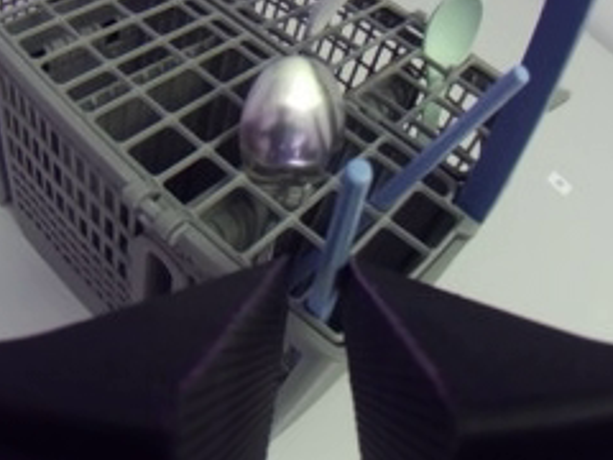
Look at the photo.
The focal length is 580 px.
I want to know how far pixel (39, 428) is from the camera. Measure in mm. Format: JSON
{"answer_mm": 43}
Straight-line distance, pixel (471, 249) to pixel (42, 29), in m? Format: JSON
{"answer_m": 0.252}
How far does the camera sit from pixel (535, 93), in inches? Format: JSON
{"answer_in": 5.2}
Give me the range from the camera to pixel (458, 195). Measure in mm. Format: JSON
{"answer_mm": 163}
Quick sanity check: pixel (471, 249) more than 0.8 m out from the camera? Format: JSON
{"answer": false}
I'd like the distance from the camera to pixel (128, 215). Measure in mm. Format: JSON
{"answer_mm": 147}
